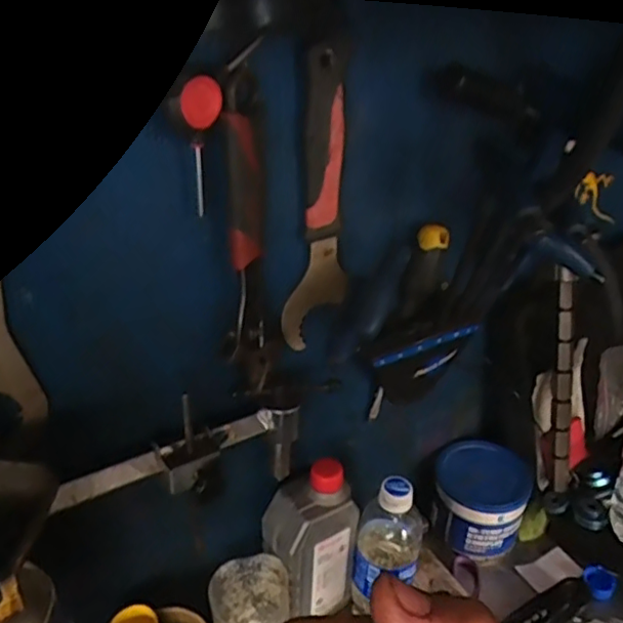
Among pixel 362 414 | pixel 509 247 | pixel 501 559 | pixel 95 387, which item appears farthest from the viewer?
pixel 501 559

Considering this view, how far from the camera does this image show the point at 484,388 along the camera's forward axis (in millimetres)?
705

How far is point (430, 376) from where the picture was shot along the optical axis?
0.61 m

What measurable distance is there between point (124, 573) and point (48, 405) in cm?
22.2

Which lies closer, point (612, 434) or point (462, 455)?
point (462, 455)

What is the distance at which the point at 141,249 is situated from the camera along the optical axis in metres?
0.43

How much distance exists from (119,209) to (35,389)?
133 mm

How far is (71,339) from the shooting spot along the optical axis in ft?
1.41

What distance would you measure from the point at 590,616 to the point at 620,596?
0.05 metres

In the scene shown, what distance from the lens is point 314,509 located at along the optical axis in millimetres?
567

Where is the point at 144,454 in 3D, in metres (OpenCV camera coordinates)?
(-0.128, 0.110, 0.481)

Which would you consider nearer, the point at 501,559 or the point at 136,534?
the point at 136,534

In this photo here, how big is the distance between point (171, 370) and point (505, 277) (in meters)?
0.33

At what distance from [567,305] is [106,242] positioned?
453 mm

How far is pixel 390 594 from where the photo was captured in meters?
0.18

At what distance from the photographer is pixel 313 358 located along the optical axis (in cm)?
54.5

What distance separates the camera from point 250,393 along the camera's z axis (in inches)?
20.43

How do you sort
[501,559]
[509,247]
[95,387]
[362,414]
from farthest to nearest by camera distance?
[501,559]
[362,414]
[509,247]
[95,387]

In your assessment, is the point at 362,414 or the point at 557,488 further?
the point at 557,488

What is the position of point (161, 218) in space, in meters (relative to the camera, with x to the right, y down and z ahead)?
(-0.102, -0.063, 0.424)

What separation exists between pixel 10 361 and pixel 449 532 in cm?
50.8

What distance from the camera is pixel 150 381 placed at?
18.83 inches

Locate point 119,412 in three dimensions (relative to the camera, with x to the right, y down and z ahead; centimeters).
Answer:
(-14.4, 7.6, 46.9)
